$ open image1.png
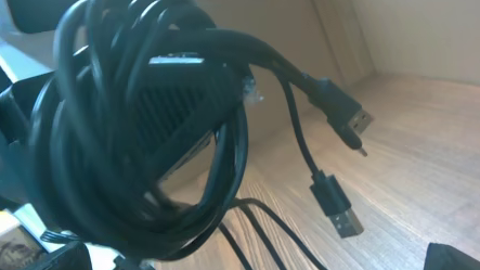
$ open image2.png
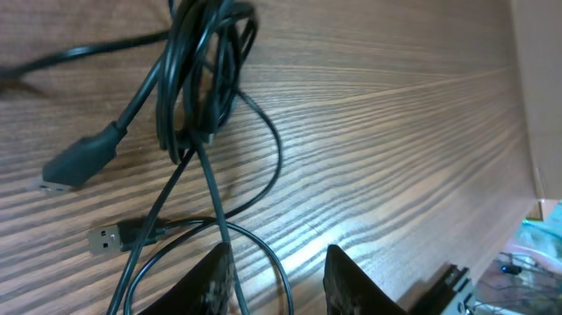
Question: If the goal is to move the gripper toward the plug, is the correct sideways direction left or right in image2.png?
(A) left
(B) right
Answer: A

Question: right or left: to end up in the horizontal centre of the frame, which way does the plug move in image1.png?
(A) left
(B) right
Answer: A

